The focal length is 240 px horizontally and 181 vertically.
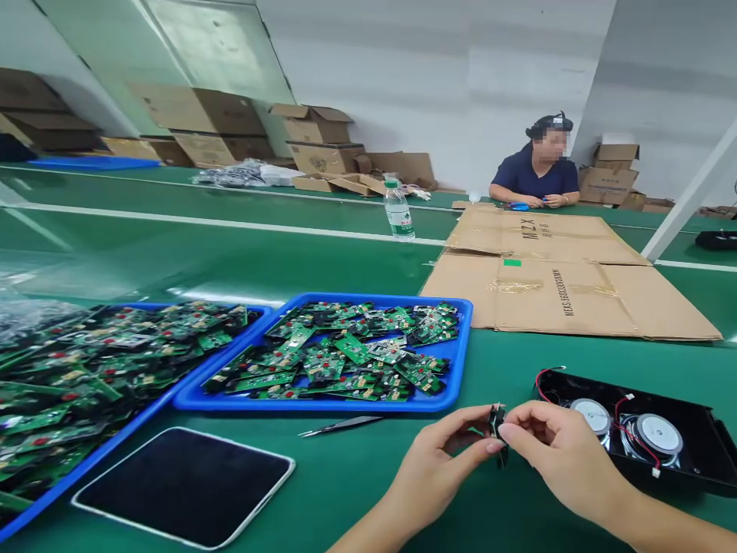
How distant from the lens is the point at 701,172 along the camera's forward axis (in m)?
0.28

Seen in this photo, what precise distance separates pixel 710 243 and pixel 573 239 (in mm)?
666

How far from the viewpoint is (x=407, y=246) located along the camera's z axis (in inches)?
34.86

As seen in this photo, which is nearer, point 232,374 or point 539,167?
point 232,374

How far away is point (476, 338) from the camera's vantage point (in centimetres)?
42.0

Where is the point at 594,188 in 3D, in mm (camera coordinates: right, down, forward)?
(2249, -1346, 1938)

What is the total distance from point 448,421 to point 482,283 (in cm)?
40.3

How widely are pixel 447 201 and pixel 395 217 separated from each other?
0.60m

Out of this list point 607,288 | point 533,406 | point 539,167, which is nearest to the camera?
point 533,406

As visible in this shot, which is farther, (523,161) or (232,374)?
(523,161)

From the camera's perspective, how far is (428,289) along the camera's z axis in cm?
57.4

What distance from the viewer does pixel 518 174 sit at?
115.6cm

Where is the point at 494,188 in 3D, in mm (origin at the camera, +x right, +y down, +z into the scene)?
(585, -627, 1177)

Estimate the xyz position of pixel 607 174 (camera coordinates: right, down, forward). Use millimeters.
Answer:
(2211, -1453, 1725)

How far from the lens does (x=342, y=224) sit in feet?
5.96

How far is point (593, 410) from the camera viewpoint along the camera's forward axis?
210 mm

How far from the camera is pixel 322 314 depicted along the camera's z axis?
553 millimetres

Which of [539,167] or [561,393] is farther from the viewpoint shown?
[539,167]

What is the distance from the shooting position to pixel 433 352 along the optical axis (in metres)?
0.41

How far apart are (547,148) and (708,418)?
4.894 feet

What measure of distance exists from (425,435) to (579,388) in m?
0.23

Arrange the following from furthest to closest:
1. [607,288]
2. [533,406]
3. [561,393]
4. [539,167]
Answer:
[539,167]
[607,288]
[561,393]
[533,406]

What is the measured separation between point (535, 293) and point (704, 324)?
383mm
